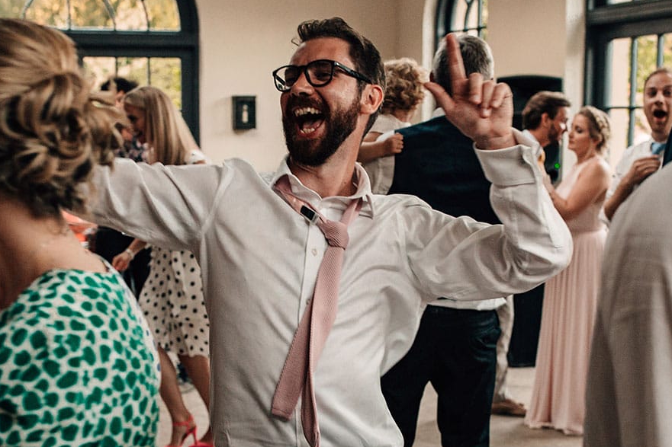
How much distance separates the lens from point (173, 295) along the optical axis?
4.69 m

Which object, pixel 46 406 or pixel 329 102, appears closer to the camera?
pixel 46 406

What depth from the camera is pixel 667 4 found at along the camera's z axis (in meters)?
7.31

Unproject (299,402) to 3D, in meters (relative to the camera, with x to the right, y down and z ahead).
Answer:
(-0.06, 0.31, 1.84)

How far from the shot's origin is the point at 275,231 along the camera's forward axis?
1.94m

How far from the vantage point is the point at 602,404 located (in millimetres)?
1237

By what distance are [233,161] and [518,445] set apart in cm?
328

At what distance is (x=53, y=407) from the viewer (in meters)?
1.10

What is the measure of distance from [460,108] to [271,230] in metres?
0.41

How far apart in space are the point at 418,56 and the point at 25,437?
8787 mm

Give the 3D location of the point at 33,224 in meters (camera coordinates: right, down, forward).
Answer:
(-0.36, 0.00, 1.25)

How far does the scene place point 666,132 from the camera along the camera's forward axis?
494 centimetres

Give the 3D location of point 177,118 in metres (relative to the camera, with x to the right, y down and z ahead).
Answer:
(-0.70, -0.46, 4.69)

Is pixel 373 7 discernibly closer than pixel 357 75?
No

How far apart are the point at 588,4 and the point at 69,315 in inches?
291

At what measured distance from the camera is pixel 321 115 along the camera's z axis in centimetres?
206

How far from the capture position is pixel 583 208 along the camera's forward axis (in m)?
5.24

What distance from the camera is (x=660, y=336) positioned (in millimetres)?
1111

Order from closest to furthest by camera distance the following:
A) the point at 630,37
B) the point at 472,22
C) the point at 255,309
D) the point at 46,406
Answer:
the point at 46,406
the point at 255,309
the point at 630,37
the point at 472,22

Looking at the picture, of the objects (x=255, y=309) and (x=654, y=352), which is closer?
(x=654, y=352)

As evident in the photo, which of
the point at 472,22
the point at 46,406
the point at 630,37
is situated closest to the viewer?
the point at 46,406

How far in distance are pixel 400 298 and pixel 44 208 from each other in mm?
924

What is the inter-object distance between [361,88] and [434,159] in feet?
3.63
